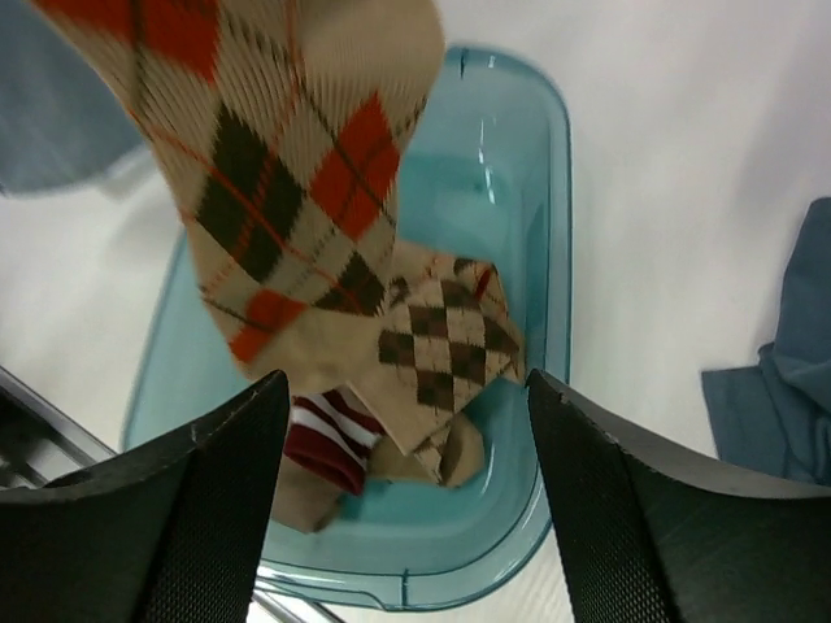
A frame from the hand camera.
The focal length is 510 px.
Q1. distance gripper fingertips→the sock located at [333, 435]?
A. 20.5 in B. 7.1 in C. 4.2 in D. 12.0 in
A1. B.

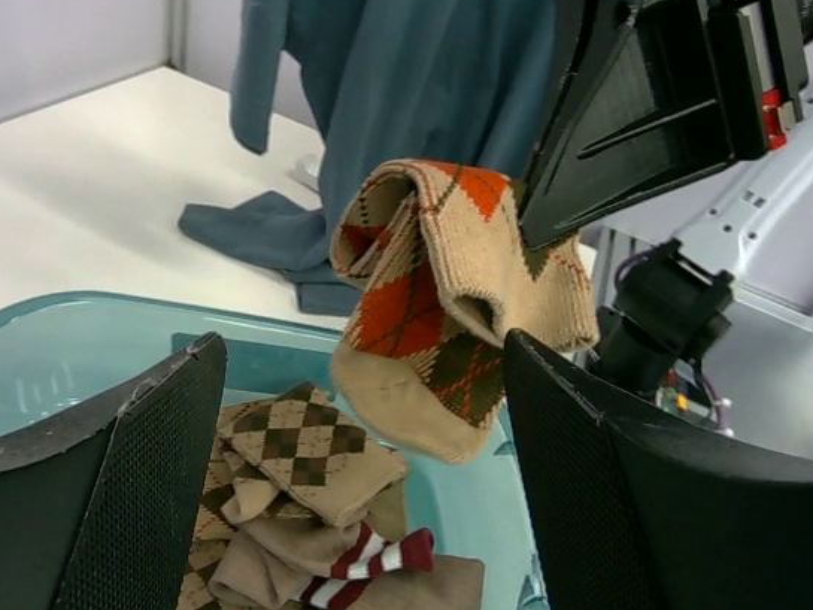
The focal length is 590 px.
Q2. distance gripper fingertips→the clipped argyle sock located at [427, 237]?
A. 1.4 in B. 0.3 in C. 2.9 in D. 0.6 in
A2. A.

